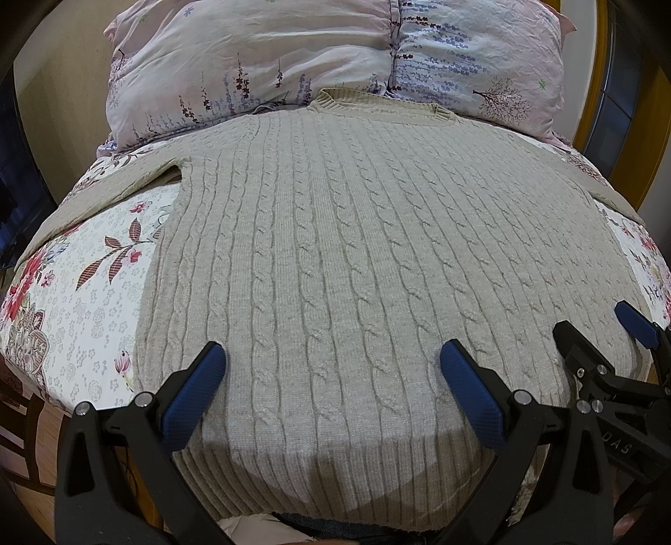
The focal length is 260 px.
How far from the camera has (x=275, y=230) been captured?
0.522ft

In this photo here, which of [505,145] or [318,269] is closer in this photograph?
[318,269]

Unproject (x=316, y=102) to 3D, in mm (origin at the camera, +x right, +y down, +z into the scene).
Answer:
(-27, -260, 330)

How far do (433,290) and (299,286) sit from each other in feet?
0.232

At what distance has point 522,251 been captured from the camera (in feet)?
0.486

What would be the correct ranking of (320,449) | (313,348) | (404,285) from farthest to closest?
1. (404,285)
2. (313,348)
3. (320,449)

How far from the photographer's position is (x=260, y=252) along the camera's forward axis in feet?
0.485

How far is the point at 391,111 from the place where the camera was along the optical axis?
34.2 centimetres

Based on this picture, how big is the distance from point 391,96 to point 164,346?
47.3cm

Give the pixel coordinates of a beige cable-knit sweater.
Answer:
(336, 235)

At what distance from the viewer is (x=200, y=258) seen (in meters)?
0.144

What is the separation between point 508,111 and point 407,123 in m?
0.275

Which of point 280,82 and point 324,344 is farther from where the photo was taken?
point 280,82

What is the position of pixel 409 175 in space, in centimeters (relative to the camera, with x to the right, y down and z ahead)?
(6.5, -8.4, 20.4)

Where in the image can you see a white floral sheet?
(84, 302)

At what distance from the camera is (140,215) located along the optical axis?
0.628 feet

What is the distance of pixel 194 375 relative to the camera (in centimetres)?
8.0

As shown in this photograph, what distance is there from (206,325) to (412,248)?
0.123 m

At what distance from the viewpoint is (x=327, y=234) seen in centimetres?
15.6
